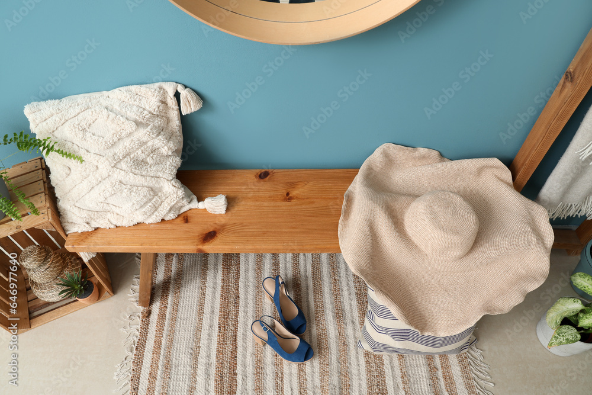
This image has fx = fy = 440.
Is the blue high heel sandal located at (281, 340) small enough across to fit a 0.036 meters opening? (Y/N) N
Give your best guess for how wide the white textured pillow located at (119, 155) is. I need it in m. 0.4 meters
Grasp planning: width of the straw sun hat in m? 0.6 meters
